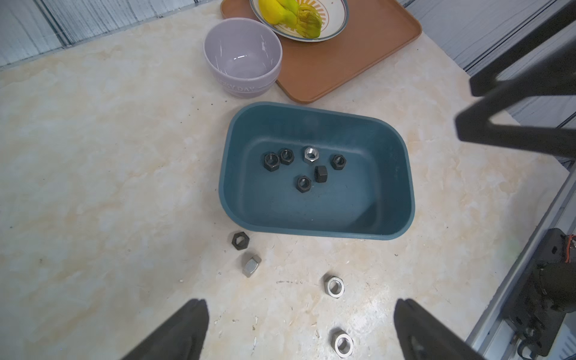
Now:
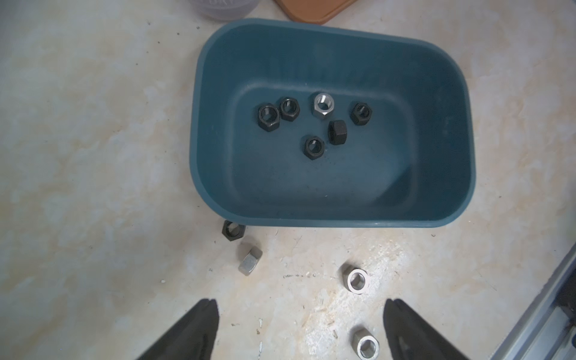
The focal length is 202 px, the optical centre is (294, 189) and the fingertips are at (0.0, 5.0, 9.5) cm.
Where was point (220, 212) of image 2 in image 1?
[237, 221]
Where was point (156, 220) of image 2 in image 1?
[181, 232]
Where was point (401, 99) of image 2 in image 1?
[367, 153]
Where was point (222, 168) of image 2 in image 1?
[236, 195]
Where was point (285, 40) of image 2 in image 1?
[286, 114]
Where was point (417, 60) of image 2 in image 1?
[374, 129]
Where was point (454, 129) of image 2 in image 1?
[400, 174]
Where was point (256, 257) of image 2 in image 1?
[256, 262]
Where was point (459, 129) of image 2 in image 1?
[403, 175]
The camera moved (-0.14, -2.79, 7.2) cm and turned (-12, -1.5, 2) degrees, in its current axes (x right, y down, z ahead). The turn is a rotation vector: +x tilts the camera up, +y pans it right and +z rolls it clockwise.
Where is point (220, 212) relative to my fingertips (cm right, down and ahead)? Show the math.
Same point in image 1: (237, 221)
Lens distortion: small
Without the rotation = (237, 221) rotated by (12, 1.5, -2) degrees = (244, 180)
Parallax in y = 180 − 212 = -32 px
Pixels from centre = 180 − 189 = -9 px
Depth = (focal length × move down − pixels from centre × move ahead) ÷ parallax = (202 × (-2.79) − (-9) × 7.2) ÷ (-32) = (-563.58 − (-64.8)) ÷ (-32) = -498.78 ÷ (-32) = 15.6 cm
Right of the camera = (x − centre x) × depth ÷ focal length = (220 − 294) × 15.6 ÷ 202 = -5.7 cm
Down from the camera = (y − centre y) × depth ÷ focal length = (212 − 189) × 15.6 ÷ 202 = 1.8 cm
From the fingertips = (right, down, depth) − fingertips = (-5.7, 1.8, 15.6) − (0.0, 5.0, 9.5) = (-5.7, -3.2, 6.1) cm
If I closed now, would that point be between the fingertips? no
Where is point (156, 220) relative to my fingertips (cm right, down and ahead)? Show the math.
Same point in image 1: (181, 232)
Lens distortion: small
Without the rotation = (181, 232) rotated by (12, 1.5, -2) degrees = (191, 192)
Parallax in x = 191 − 156 = 35 px
Pixels from centre = 191 − 294 = -103 px
Depth = (focal length × move right − pixels from centre × move ahead) ÷ parallax = (202 × (-0.14) − (-103) × 7.2) ÷ 35 = (-28.28 − (-741.6)) ÷ 35 = 713.32 ÷ 35 = 20.4 cm
Right of the camera ≈ -14.0 cm
Down from the camera ≈ 2.9 cm
From the fingertips = (right, down, depth) − fingertips = (-14.0, 2.9, 20.4) − (0.0, 5.0, 9.5) = (-14.0, -2.1, 10.9) cm
If I closed now, would that point be between the fingertips? no
